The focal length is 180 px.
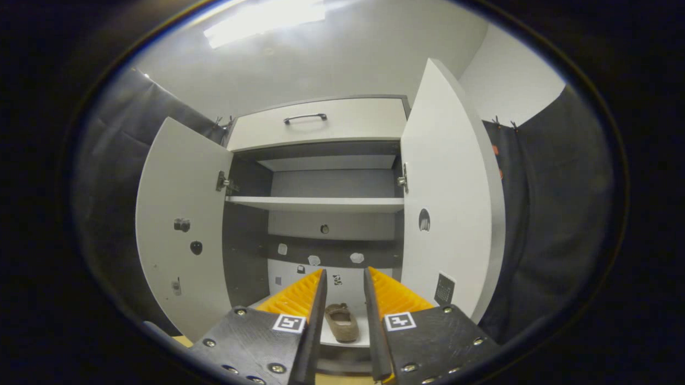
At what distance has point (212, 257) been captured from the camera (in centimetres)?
33.1

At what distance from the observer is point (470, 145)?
10.4 centimetres

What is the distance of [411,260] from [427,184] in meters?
0.146

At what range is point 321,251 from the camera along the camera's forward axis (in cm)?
60.0

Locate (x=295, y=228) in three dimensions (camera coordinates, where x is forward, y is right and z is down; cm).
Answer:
(63.6, -17.9, 15.3)

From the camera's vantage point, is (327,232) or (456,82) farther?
(327,232)

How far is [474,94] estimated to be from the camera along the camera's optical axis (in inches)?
39.42

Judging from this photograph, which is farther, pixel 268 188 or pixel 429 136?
pixel 268 188

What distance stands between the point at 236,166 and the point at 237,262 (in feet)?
1.100

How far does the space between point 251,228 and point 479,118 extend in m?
0.647

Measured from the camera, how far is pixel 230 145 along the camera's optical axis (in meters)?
0.434

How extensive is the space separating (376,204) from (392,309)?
0.311 m

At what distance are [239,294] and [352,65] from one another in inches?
69.94

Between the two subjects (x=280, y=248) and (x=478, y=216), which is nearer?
(x=478, y=216)

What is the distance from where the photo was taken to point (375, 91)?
1.347 metres

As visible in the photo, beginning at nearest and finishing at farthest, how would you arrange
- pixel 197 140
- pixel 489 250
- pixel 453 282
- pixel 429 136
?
1. pixel 489 250
2. pixel 453 282
3. pixel 429 136
4. pixel 197 140

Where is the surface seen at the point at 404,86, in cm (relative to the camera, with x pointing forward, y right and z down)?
(128.6, 56.8, -112.7)

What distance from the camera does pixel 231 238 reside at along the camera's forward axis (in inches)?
16.83

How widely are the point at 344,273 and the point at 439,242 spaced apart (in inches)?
19.63

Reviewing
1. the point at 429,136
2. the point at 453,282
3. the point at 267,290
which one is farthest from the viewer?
the point at 267,290

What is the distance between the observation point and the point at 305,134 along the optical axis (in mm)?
403

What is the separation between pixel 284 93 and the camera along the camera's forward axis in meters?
1.317

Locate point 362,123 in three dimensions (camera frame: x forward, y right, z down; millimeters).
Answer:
(389, 47, -186)
